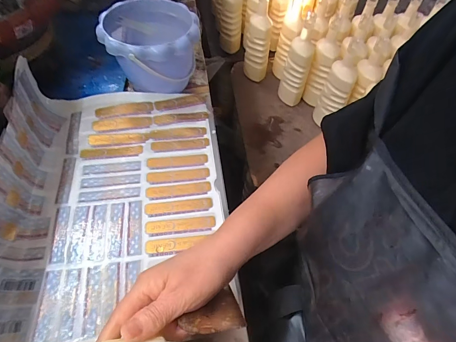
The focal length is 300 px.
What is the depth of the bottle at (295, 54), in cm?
88.4
